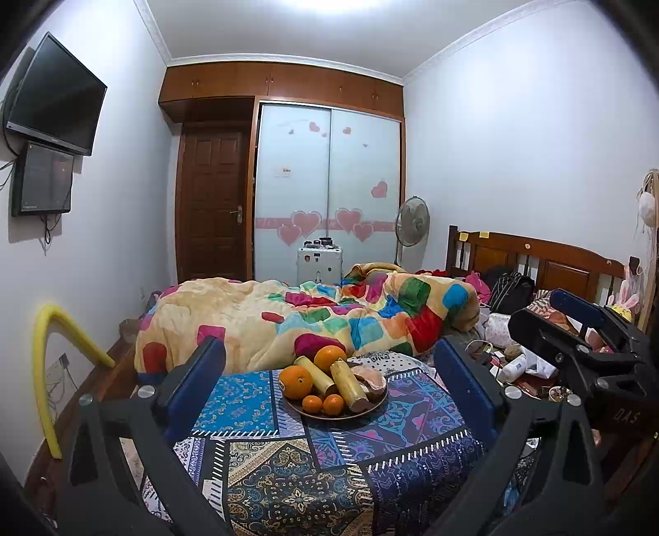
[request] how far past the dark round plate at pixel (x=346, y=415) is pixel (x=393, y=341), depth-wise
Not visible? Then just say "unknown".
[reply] 43 centimeters
